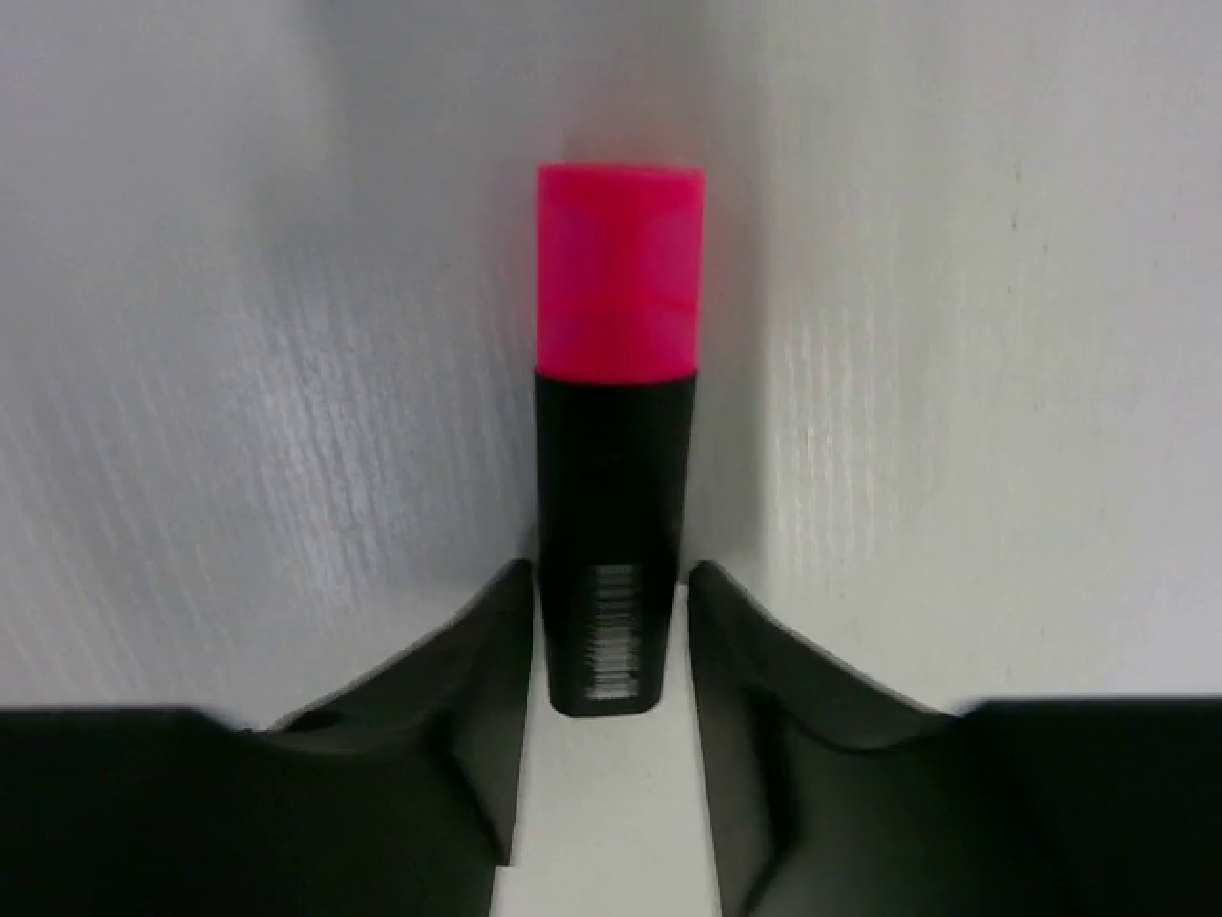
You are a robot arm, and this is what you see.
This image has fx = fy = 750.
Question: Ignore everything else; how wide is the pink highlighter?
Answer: roughly 26mm

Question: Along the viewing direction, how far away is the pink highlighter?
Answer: roughly 109mm

